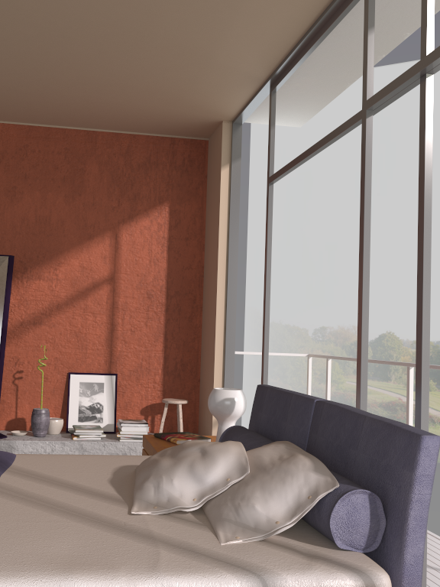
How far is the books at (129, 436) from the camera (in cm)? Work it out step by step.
Edges: (116, 436), (142, 437)
Physical size ~ 23.6 cm
Apparent size = sqrt((142 - 116)**2 + (437 - 436)**2) = 26 px
Focal length ~ 680 px
Depth = focal length * physical size / apparent size = 680 * 23.6 / 26 = 617.2 cm
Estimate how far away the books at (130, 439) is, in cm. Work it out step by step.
Edges: (119, 440), (142, 439)
Physical size ~ 21.3 cm
Apparent size = sqrt((142 - 119)**2 + (440 - 439)**2) = 23 px
Depth = focal length * physical size / apparent size = 680 * 21.3 / 23 = 629.7 cm
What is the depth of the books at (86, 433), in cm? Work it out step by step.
Edges: (74, 432), (103, 434)
Physical size ~ 26.0 cm
Apparent size = sqrt((103 - 74)**2 + (434 - 432)**2) = 29 px
Depth = focal length * physical size / apparent size = 680 * 26.0 / 29 = 609.7 cm
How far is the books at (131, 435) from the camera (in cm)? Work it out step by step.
Edges: (116, 435), (142, 436)
Physical size ~ 23.5 cm
Apparent size = sqrt((142 - 116)**2 + (436 - 435)**2) = 26 px
Depth = focal length * physical size / apparent size = 680 * 23.5 / 26 = 614.6 cm
